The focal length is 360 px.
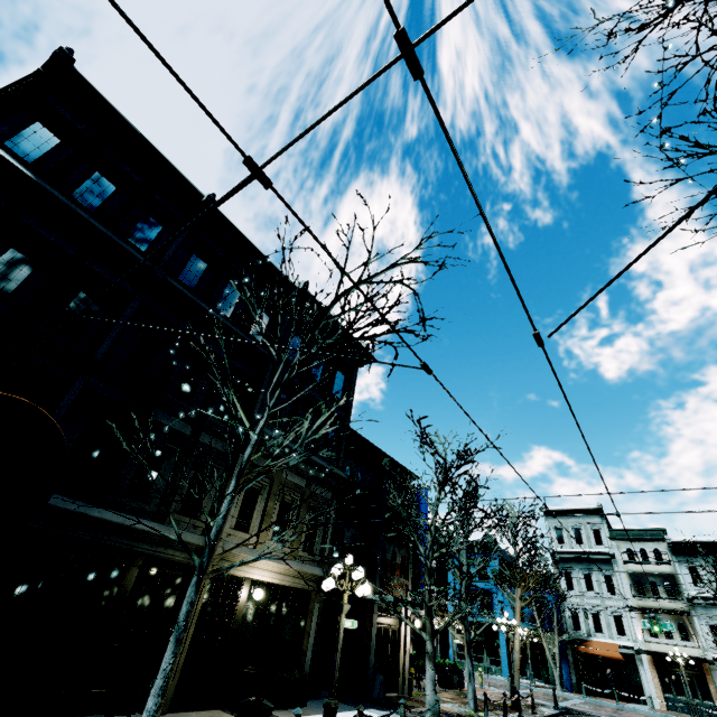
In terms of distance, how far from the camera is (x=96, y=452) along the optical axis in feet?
29.7

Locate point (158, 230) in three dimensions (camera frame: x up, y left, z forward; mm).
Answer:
(4336, 6759, 12117)

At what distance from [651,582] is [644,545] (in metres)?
2.83

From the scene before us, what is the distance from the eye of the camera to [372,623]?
15375mm

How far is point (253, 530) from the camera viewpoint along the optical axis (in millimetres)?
11750

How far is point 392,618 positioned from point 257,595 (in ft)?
31.0

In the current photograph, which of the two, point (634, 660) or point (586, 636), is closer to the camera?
point (634, 660)

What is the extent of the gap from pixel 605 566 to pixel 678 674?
7.63 m

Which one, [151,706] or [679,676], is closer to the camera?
[151,706]

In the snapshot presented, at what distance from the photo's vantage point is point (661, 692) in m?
26.6

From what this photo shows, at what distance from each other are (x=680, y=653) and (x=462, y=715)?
73.2 feet

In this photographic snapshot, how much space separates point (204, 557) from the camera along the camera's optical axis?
6.89 metres

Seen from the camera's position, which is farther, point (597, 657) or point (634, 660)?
point (597, 657)

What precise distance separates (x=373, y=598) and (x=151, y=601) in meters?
7.38

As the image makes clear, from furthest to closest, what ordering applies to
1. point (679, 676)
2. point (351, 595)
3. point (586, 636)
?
point (586, 636), point (679, 676), point (351, 595)

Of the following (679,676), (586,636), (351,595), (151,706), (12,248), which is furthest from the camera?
(586,636)

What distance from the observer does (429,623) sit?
12164 millimetres

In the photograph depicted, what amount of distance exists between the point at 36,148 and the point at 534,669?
47.0 meters

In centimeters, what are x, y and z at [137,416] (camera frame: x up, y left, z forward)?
(-145, 557, 902)

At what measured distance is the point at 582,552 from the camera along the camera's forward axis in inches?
1324

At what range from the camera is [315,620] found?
41.6ft

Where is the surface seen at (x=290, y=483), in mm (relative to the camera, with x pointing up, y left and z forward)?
(-4633, 2514, 13297)

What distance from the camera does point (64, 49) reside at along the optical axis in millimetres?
10156
